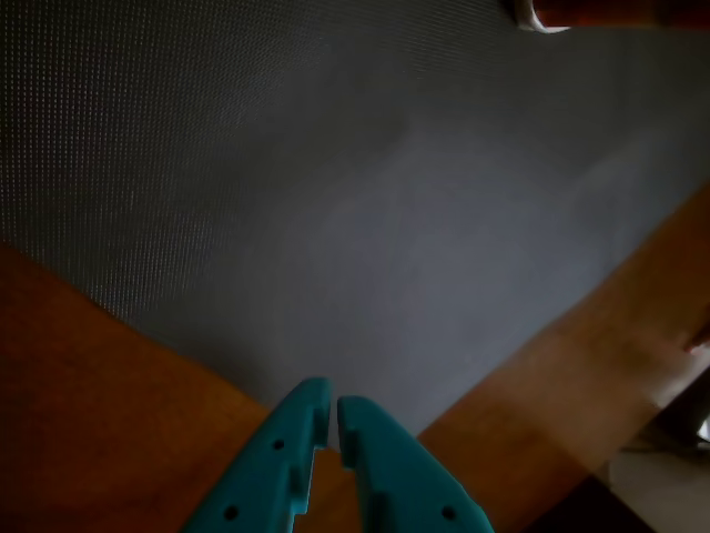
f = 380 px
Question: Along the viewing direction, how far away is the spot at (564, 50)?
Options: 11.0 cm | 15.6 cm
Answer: 15.6 cm

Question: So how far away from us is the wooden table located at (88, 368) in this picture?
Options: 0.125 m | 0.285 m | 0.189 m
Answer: 0.125 m

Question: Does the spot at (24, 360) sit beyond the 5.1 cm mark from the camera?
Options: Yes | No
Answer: Yes

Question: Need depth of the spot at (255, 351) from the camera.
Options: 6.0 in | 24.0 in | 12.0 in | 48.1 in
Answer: 6.0 in

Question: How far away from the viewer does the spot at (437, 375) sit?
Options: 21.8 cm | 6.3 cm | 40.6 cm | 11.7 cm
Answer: 21.8 cm

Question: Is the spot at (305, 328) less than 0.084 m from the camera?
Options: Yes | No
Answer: No

